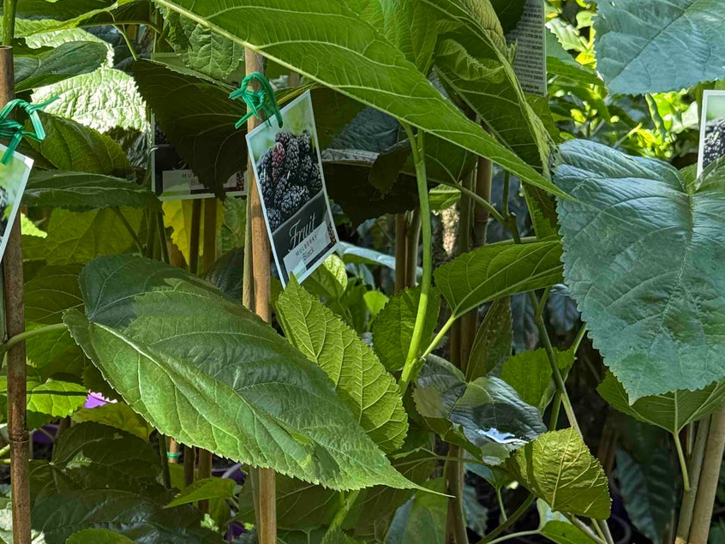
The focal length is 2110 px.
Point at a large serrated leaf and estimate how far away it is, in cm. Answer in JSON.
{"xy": [219, 375], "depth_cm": 121.4}
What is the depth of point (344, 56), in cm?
109.9
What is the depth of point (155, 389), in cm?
120.2
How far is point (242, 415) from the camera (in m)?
1.191
